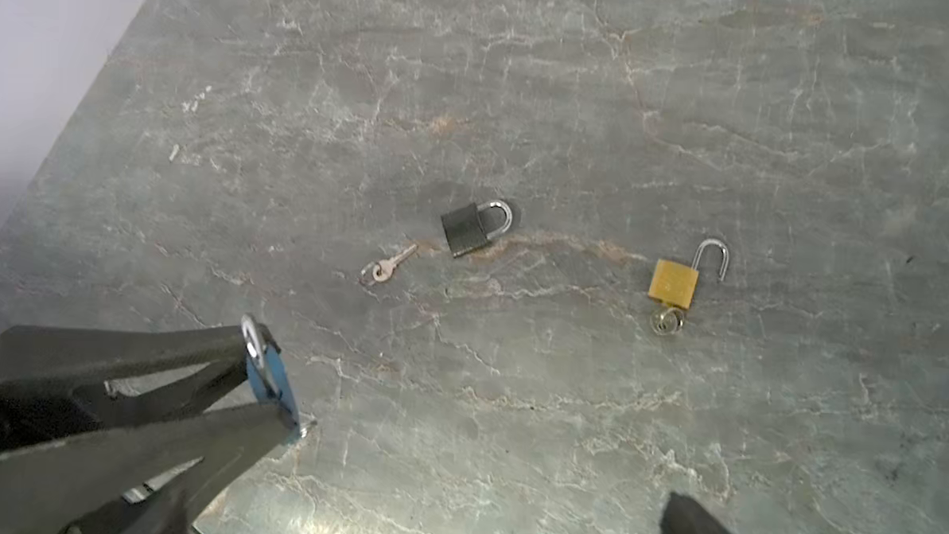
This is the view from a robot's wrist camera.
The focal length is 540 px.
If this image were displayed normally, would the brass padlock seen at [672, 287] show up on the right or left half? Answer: right
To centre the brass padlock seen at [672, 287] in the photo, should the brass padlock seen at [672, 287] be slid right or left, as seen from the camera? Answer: left
